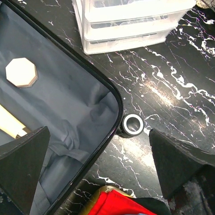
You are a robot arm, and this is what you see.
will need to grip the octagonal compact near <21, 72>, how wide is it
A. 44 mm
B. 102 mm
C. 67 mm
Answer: C
